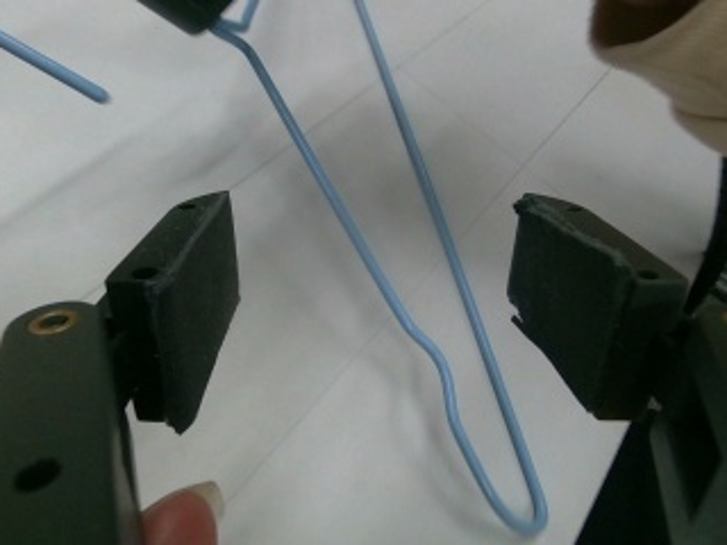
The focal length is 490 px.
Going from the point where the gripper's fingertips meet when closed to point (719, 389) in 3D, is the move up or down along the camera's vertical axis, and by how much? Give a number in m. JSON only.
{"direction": "down", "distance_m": 0.019}

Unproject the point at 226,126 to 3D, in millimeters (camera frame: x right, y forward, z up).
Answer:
(-67, 236, 71)

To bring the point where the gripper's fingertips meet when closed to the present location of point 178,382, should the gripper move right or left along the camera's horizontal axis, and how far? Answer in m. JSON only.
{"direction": "left", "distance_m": 0.030}

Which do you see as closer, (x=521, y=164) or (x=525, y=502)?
(x=525, y=502)

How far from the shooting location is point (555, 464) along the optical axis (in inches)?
8.05

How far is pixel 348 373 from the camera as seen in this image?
19.8 cm

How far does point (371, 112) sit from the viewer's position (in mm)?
264

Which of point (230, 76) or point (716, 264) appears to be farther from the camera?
point (716, 264)

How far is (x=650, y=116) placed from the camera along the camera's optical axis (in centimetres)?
32.4

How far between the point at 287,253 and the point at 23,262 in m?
0.102

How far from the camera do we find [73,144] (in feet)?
0.688

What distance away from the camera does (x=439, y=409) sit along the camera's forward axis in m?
0.202

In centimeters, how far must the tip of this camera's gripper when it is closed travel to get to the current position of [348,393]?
10.1

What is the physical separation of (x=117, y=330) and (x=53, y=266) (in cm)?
13.5

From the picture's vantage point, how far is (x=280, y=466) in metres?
0.176

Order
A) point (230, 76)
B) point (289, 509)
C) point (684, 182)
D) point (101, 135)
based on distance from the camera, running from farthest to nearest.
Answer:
point (684, 182), point (230, 76), point (101, 135), point (289, 509)

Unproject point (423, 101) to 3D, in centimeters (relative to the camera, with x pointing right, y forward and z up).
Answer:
(3.3, 27.9, 9.6)

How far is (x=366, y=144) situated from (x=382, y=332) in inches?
4.01

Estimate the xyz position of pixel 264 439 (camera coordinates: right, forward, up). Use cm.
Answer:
(-3.6, 17.8, -6.1)

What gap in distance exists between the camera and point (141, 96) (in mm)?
231

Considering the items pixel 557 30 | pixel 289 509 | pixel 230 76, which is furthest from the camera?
pixel 557 30

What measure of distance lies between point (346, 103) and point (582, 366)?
0.210 m

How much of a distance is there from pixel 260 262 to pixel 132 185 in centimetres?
6.5

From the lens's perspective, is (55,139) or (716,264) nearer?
(55,139)

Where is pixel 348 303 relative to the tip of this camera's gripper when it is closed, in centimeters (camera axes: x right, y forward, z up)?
(-0.6, 10.4, -1.8)

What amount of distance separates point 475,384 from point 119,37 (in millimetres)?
241

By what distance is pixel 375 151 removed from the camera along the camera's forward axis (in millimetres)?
254
